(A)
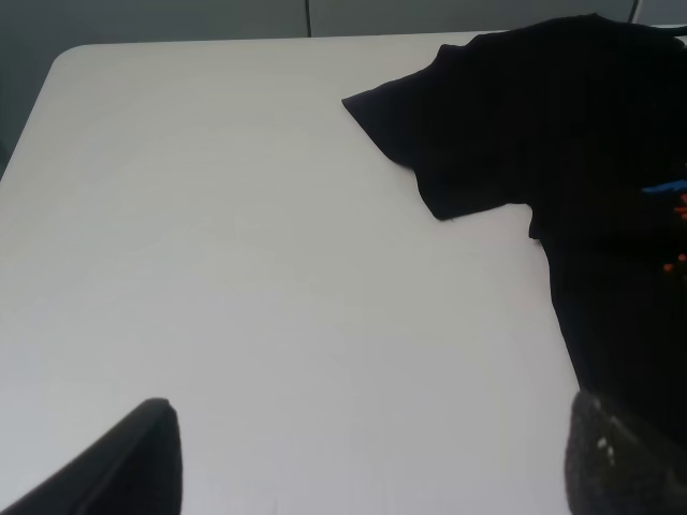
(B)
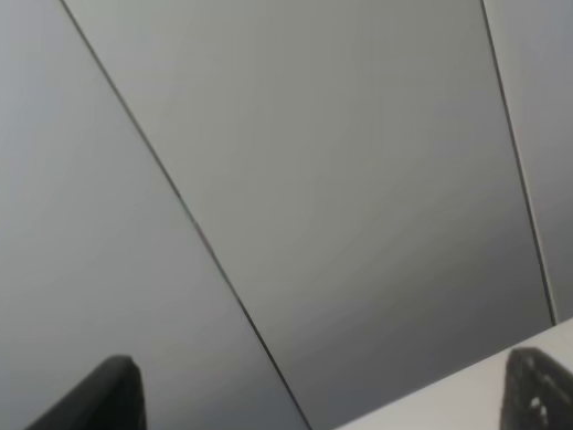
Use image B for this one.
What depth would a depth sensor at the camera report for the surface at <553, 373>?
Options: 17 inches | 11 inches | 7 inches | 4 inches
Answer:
4 inches
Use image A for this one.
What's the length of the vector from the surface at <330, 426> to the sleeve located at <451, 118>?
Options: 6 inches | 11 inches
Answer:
11 inches
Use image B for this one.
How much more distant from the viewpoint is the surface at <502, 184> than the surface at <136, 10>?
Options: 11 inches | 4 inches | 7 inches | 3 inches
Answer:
7 inches
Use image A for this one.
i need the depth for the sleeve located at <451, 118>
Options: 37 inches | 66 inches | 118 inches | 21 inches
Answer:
21 inches
